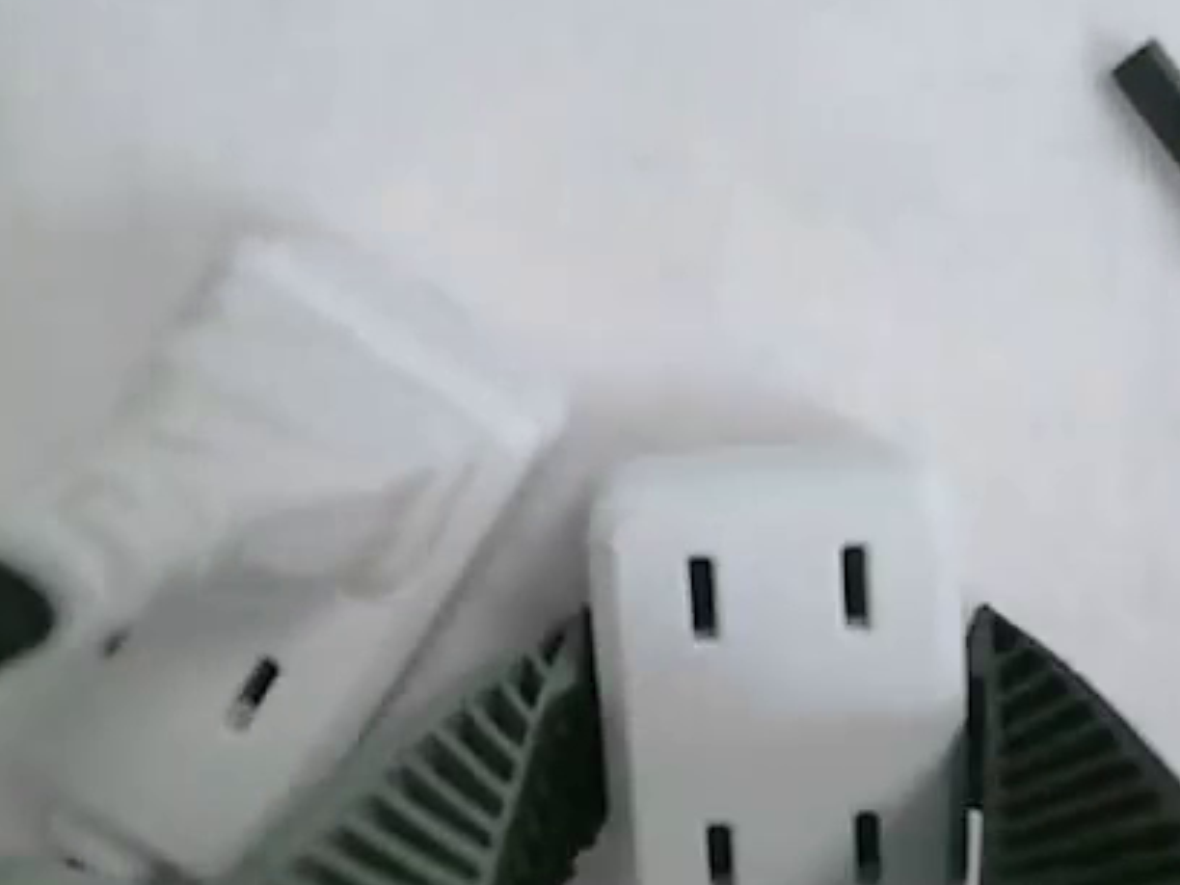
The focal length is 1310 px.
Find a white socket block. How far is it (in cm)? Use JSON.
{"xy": [773, 588], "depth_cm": 10.3}
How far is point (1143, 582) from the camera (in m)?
0.125
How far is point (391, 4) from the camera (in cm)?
11.7
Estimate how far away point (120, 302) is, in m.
0.121
